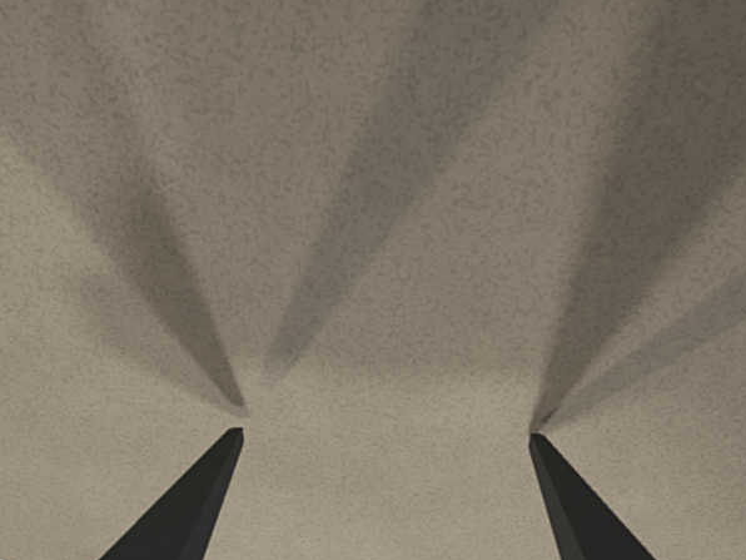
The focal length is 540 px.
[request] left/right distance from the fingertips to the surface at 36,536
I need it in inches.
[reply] left 4.3 inches
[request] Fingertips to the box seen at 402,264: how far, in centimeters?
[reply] 4.5 centimeters
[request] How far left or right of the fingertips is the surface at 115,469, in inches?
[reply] left 2.8 inches
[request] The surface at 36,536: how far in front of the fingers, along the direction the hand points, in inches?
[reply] 1.2 inches
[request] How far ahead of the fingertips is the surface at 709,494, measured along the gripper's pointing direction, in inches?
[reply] 0.2 inches
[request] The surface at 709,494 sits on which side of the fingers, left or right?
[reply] right
